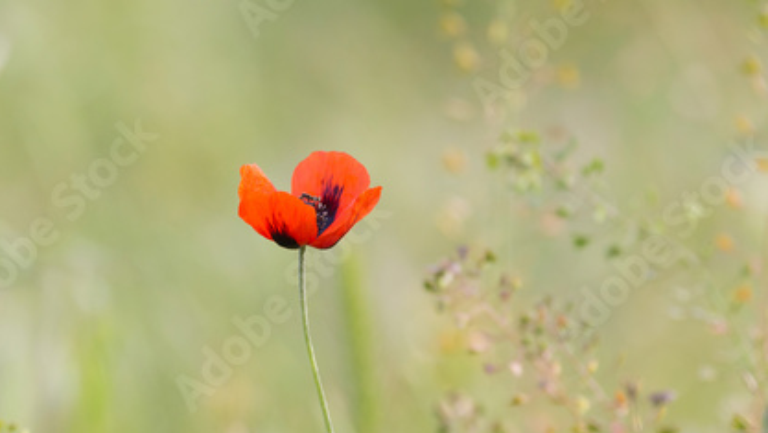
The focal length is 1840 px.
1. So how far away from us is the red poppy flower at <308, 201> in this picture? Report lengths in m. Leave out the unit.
0.518
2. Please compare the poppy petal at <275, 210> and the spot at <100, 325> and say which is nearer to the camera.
poppy petal at <275, 210>
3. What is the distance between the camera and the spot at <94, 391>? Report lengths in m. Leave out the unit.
0.673
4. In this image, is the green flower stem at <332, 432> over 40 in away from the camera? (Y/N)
N.
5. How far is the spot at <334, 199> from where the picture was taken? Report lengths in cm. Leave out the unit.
52.1
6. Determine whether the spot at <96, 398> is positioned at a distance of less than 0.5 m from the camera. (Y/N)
N.
